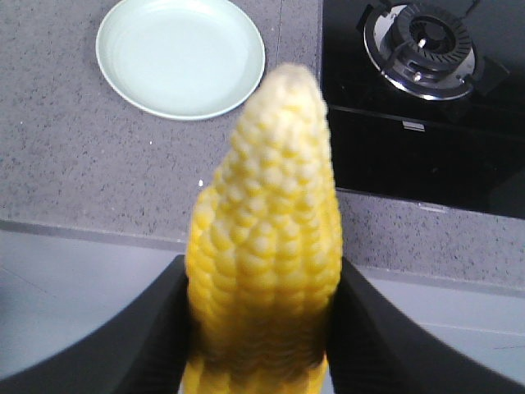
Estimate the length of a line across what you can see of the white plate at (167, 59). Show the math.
Real size ~ 19.2 cm
Edges: (98, 59), (264, 59)
Size in pixels = 264 - 98 = 166 px
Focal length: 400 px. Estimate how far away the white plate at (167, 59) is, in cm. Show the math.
Depth = focal length * real size / size in pixels = 400 * 19.2 / 166 = 46.3 cm
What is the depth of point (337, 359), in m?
0.100
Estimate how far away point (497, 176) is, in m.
0.515
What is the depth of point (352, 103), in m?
0.521
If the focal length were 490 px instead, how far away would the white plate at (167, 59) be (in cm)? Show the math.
Depth = focal length * real size / size in pixels = 490 * 19.2 / 166 = 56.7 cm
